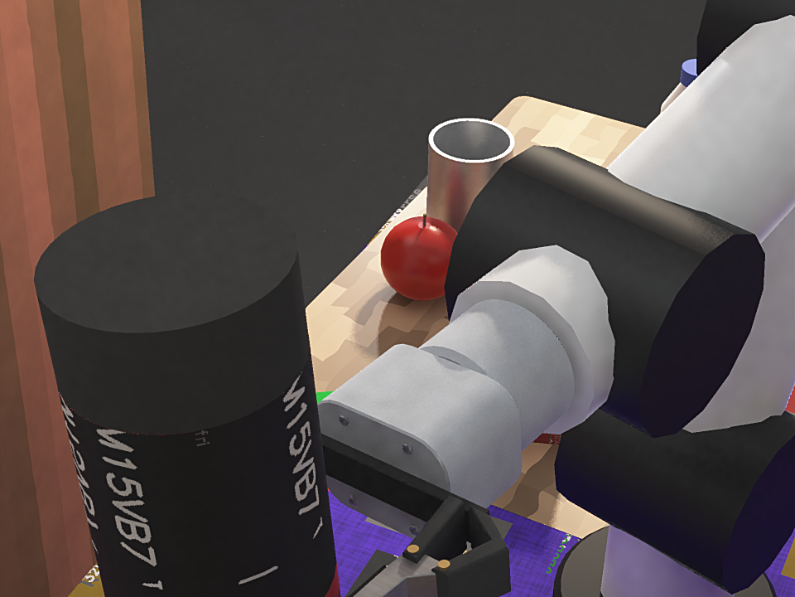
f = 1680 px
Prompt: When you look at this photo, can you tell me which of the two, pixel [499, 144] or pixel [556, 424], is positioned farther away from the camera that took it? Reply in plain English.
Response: Pixel [499, 144] is deeper.

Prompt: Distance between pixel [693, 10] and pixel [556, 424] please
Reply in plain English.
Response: 279.5 centimetres or so.

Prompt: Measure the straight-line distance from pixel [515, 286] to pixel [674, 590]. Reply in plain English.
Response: They're about 30.5 centimetres apart.

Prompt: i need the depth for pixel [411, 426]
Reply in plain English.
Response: Somewhere near 68.0 centimetres.

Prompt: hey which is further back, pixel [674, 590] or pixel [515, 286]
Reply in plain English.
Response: My answer is pixel [674, 590].

